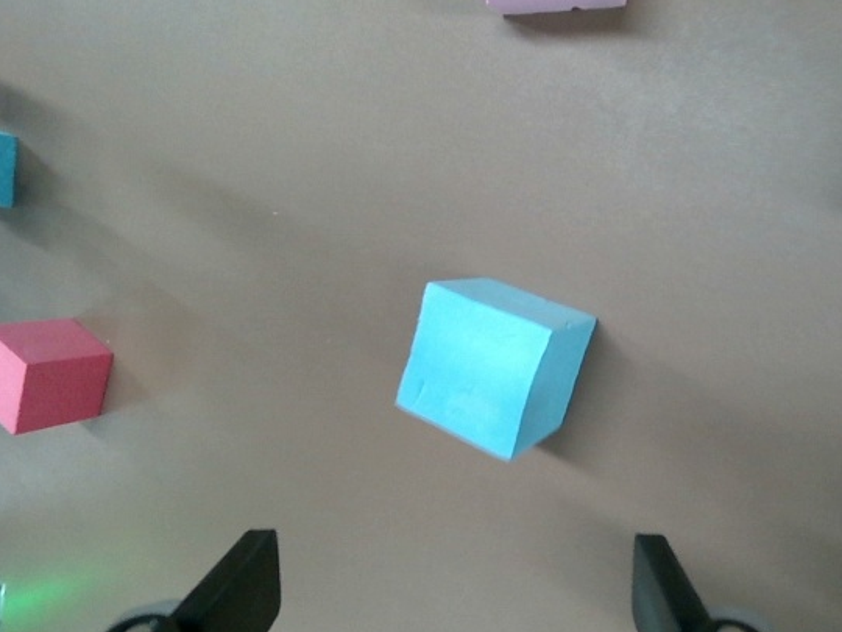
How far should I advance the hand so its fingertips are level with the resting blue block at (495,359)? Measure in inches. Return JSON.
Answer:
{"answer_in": 3.7}
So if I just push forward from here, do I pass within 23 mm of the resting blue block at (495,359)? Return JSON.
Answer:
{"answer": false}
